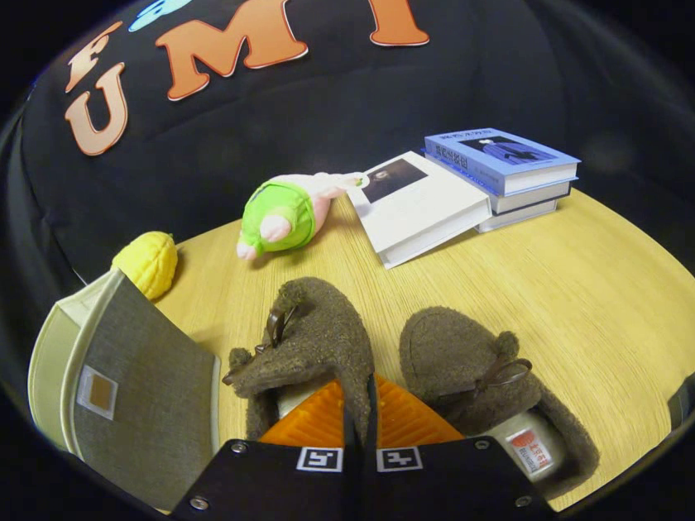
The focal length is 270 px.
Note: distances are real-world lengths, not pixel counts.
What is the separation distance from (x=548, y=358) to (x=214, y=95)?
816mm

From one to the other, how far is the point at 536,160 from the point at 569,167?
58 mm

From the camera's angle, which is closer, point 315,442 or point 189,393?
point 315,442

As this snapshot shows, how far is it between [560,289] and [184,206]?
84.2cm

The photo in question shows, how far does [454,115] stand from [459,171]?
0.38 metres

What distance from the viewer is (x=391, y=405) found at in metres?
0.10

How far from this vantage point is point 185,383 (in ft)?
0.65

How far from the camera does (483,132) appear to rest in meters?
0.45

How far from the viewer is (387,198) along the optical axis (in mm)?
409

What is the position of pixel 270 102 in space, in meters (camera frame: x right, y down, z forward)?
(-0.188, -0.430, 0.526)

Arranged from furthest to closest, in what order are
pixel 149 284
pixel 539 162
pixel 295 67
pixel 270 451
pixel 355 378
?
pixel 295 67 → pixel 149 284 → pixel 539 162 → pixel 355 378 → pixel 270 451

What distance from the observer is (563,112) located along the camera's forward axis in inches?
21.18

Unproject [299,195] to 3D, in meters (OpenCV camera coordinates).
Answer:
(-0.068, -0.106, 0.373)

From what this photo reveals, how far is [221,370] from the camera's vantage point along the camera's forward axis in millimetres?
270

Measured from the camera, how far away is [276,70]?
471 mm

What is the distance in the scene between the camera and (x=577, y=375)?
0.510 feet

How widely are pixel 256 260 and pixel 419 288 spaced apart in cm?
27.7

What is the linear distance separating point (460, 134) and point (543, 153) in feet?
0.65

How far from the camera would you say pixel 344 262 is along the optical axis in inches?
14.77

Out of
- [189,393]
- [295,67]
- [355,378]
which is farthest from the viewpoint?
[295,67]

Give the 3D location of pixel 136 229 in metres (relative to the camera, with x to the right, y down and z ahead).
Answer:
(-0.670, -0.114, 0.661)

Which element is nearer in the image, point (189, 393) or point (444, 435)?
point (444, 435)
